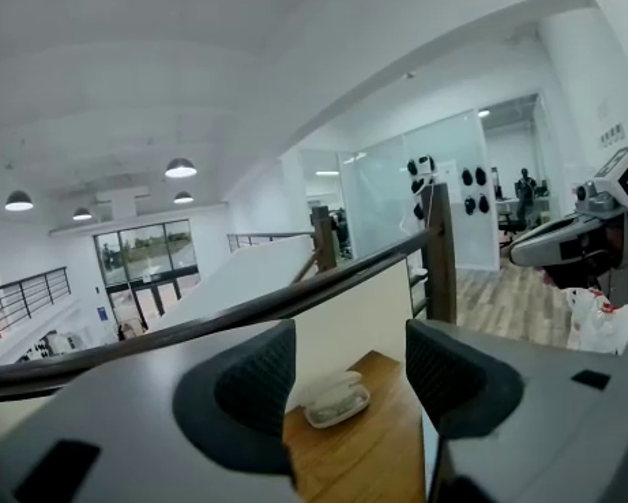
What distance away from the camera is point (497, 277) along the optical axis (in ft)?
6.969

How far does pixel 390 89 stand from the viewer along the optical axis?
105.00 inches

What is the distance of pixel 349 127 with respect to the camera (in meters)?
3.752

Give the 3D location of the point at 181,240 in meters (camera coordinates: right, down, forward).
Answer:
(-4.315, -0.249, 6.325)

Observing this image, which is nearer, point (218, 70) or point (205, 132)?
point (218, 70)

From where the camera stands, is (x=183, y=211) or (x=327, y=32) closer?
(x=327, y=32)

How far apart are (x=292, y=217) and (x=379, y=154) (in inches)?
80.13

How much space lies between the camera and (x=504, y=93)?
1.450 m

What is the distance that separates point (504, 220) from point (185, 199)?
743.6 centimetres

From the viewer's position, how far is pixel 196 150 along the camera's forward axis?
424.4 cm

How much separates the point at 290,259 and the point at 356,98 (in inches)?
68.53

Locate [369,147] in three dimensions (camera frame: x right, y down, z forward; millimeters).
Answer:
(1060, -2029, 3581)

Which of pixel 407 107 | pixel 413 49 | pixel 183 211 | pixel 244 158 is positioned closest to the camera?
pixel 413 49

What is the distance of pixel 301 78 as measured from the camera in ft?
5.711

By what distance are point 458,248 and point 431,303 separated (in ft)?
7.287

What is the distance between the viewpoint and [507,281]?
193.8cm

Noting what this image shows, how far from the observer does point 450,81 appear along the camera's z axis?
1928mm

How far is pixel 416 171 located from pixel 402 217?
875 millimetres

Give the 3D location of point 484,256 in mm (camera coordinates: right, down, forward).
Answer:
(2486, 161, 2425)

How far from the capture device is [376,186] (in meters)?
3.719

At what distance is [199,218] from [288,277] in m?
5.378

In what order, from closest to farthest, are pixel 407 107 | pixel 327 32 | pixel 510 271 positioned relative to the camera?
pixel 327 32 < pixel 510 271 < pixel 407 107
